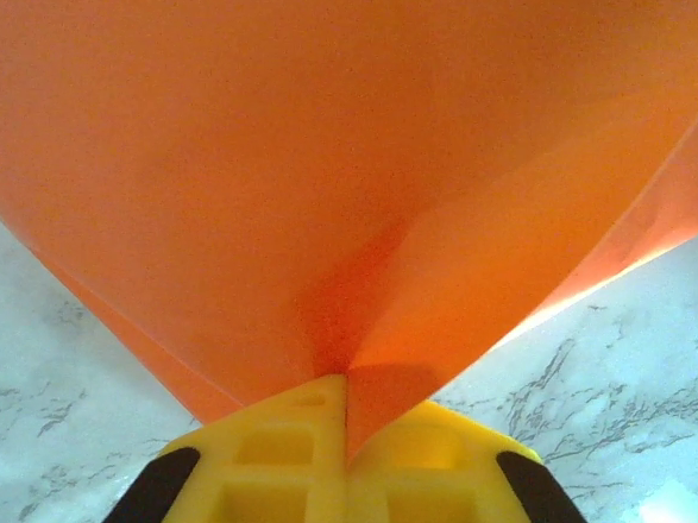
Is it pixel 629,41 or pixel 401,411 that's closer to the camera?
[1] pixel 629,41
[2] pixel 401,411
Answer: 2
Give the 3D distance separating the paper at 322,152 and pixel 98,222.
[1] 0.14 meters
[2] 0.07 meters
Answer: 2
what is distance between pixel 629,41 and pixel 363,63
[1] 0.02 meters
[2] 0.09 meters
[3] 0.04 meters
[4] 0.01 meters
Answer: 2
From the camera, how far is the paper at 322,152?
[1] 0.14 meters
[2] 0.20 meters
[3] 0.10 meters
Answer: 1
